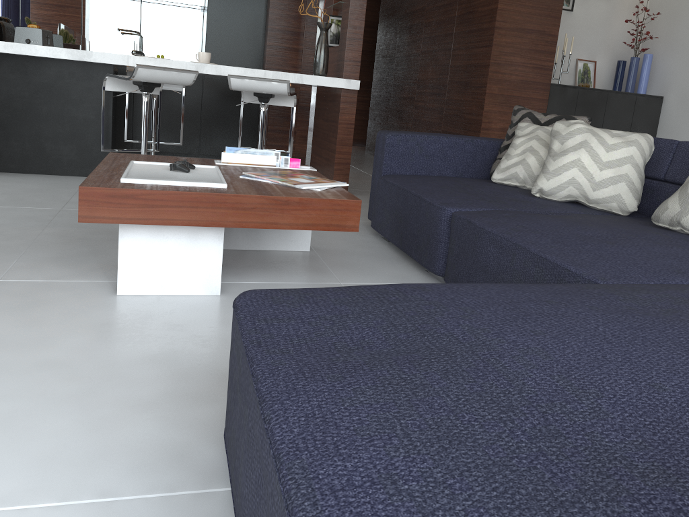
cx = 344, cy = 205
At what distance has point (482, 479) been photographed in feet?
1.82

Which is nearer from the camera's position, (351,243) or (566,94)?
(351,243)

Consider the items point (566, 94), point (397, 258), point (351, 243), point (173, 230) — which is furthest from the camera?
point (566, 94)

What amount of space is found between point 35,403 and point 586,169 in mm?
2029

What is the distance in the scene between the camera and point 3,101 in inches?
138

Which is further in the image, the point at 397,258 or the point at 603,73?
the point at 603,73

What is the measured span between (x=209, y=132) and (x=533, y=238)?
392 cm

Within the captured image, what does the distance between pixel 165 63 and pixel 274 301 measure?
9.31 feet

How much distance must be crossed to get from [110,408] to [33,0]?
201 inches

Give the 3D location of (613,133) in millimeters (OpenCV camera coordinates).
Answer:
(1100, -293, 2426)

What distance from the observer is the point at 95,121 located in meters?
3.65

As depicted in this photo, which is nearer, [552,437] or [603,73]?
[552,437]

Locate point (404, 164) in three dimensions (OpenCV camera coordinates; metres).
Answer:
(0.29, -0.20, 2.94)

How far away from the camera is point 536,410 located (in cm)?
68

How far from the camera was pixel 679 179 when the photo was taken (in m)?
2.25

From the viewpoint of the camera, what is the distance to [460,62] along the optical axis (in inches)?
196

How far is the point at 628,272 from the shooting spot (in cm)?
143

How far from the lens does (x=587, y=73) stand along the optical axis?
17.1ft

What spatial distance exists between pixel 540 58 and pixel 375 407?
4.43m

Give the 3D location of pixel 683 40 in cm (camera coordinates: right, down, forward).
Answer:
(279, -136, 490)

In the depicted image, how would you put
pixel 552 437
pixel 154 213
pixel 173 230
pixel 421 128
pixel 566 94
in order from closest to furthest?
pixel 552 437 < pixel 154 213 < pixel 173 230 < pixel 566 94 < pixel 421 128

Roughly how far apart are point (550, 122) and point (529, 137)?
0.23m

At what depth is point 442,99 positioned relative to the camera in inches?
208
